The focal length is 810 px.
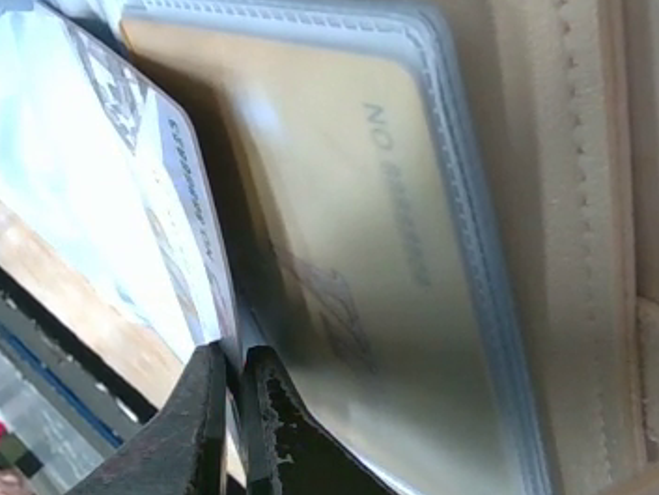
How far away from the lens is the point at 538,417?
106 mm

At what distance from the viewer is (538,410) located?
0.106 metres

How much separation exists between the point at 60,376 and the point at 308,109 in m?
0.355

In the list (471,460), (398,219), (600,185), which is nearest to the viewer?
(600,185)

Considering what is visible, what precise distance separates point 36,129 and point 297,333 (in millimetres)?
67

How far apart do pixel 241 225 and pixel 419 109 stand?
0.176 feet

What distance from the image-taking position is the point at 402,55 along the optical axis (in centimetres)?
8.2

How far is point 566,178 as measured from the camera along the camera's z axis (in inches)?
3.17

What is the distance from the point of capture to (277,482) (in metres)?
0.085

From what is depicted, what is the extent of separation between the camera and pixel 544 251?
0.291ft

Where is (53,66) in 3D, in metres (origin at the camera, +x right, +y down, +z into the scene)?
(-0.049, -0.032, 0.140)

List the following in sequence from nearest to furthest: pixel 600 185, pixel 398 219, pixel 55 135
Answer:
pixel 600 185 → pixel 398 219 → pixel 55 135

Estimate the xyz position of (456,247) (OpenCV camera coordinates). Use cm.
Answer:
(1.5, 0.0, 9.5)

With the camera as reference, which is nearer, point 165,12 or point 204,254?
point 165,12

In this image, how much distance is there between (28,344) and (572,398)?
14.79 inches

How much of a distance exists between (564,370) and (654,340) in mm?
13

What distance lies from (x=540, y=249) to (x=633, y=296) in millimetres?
10

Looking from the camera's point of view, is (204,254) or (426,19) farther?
(204,254)

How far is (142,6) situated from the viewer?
0.111 m

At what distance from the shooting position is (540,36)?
0.073 meters

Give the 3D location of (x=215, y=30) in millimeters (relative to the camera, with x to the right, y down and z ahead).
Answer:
(-15, -28, 103)

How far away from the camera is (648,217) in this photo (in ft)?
0.259

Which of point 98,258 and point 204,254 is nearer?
point 204,254
